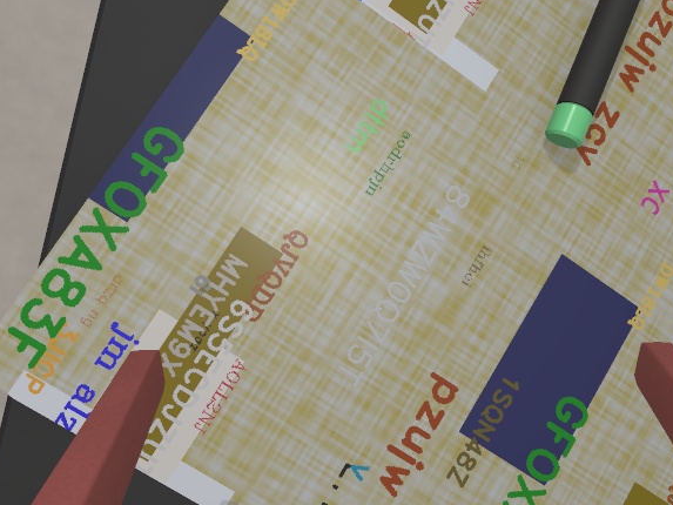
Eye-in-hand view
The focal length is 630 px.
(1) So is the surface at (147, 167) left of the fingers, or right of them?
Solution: left
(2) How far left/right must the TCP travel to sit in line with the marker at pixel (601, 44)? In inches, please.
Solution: 3.0 right
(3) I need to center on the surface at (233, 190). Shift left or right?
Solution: left
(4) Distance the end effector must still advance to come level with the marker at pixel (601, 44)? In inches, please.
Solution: 4.5
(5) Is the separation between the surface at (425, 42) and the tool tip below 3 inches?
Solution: No.
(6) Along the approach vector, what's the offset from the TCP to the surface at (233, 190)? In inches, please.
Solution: 3.1
